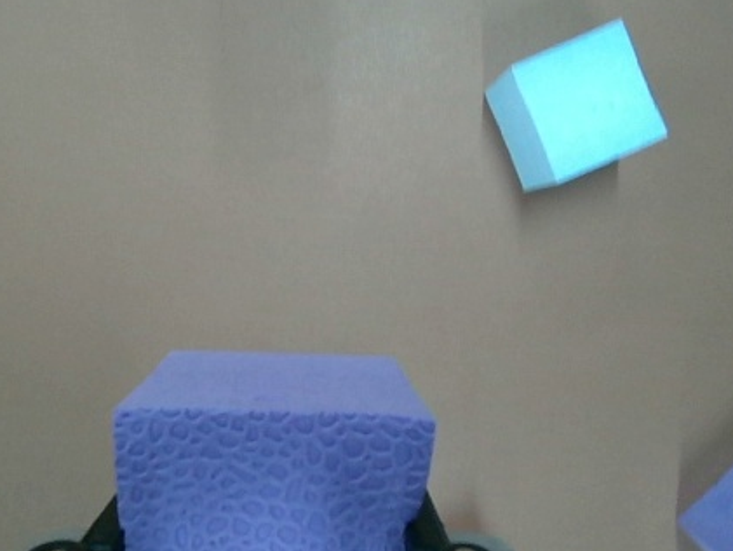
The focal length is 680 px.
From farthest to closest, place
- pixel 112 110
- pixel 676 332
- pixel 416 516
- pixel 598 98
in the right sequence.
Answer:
pixel 676 332 > pixel 112 110 > pixel 598 98 > pixel 416 516

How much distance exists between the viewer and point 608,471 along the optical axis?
40.9cm

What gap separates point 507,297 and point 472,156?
0.275 ft

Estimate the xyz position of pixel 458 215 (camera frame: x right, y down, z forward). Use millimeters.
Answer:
(53, -35, 393)

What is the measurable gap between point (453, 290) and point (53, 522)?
0.277 meters

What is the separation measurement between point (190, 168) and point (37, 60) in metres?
0.109

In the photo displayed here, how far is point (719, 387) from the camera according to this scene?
0.408 meters

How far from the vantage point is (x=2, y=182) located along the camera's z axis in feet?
1.242

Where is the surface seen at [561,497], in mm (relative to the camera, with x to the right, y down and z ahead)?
(115, 131, 408)

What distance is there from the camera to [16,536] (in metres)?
0.394

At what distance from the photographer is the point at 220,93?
38.1 cm

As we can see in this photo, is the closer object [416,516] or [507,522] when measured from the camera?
[416,516]

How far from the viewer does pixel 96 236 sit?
384mm

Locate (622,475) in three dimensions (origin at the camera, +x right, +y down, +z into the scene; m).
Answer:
(0.150, 0.118, 0.409)

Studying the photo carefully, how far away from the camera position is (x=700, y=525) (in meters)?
0.397

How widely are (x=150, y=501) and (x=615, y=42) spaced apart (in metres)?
0.305

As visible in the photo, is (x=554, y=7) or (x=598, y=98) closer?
(x=598, y=98)

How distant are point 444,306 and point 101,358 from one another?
20.4cm

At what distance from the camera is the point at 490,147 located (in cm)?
39.1

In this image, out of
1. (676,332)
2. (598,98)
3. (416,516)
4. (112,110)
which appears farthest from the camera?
(676,332)

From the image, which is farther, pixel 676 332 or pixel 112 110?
pixel 676 332

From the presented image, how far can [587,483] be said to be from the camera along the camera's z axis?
0.409 metres

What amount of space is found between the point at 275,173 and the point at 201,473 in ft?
0.915
